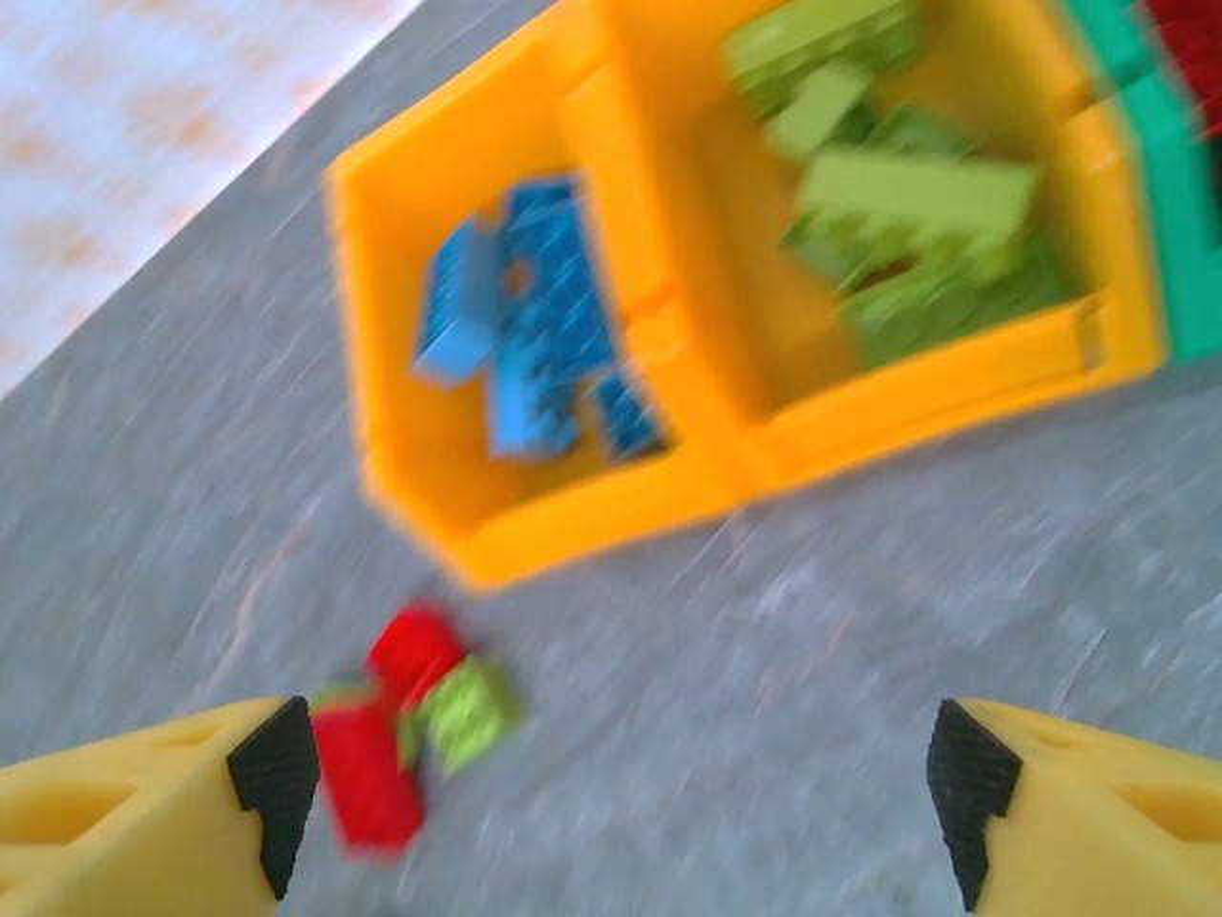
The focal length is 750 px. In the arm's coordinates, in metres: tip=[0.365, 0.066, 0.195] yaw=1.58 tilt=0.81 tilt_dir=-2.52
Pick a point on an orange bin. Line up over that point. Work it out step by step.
Orange bin: at (613, 90)
Going straight down, the gripper lands at: (904, 642)
Gap right in the picture ≈ -0.060 m
Gap up in the picture ≈ 0.175 m
Picture right, in the arm's axes = (cos(yaw), sin(yaw)) = (cos(1.58), sin(1.58)) = (-0.009, 1.000)
Picture up, in the arm's axes = (-sin(yaw), cos(yaw)) = (-1.000, -0.009)
Move = gap right · picture right + gap up · picture up = -0.060 · (-0.009, 1.000) + 0.175 · (-1.000, -0.009) = (-0.174, -0.062) m
Target = tip + move = (0.365, 0.066) + (-0.174, -0.062) = (0.191, 0.004) m
Length of the move = √((-0.174)² + (-0.062)²) = 0.185 m
Lined up already (within 0.02 m)? 0.185 ≥ 0.02, so no
